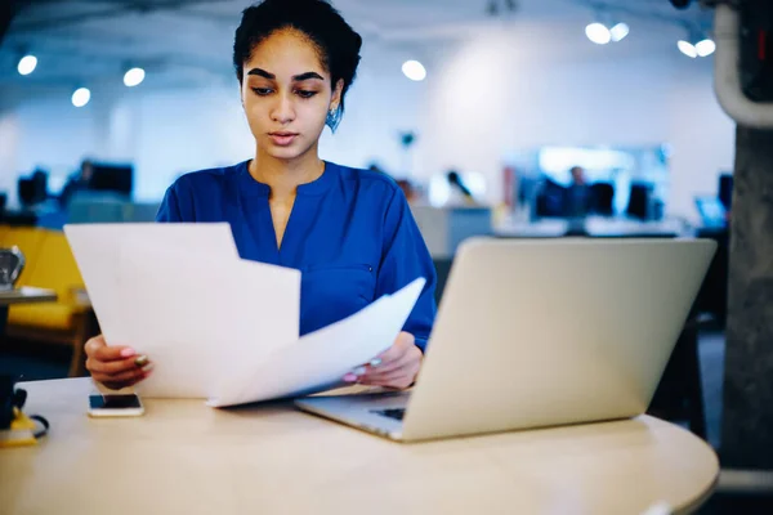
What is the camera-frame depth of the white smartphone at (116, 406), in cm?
124.7
